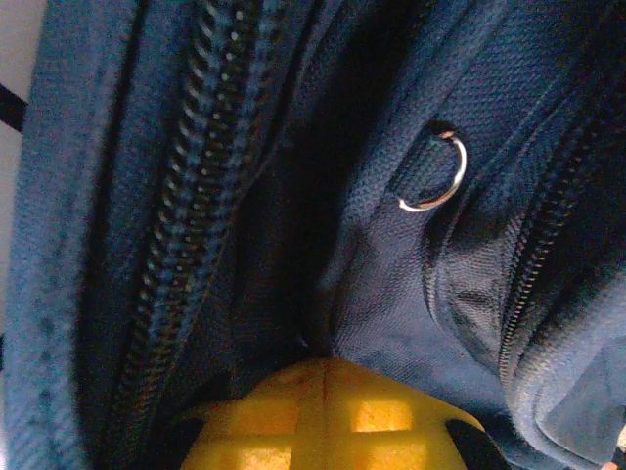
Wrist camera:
The picture puts point [399, 99] at a depth of 76 millimetres.
The picture puts point [303, 64] at a depth of 68 millimetres.
From point [426, 235] to point [428, 121] it is 31 millimetres.
Point [428, 121] has a depth from the camera of 80 millimetres.
The real-world distance between point [560, 268] and point [430, 176] is approximately 34 millimetres.
From point [399, 99] to point [303, 64] it is 21 millimetres.
By my estimate, point [560, 268] is 83 millimetres from the camera.
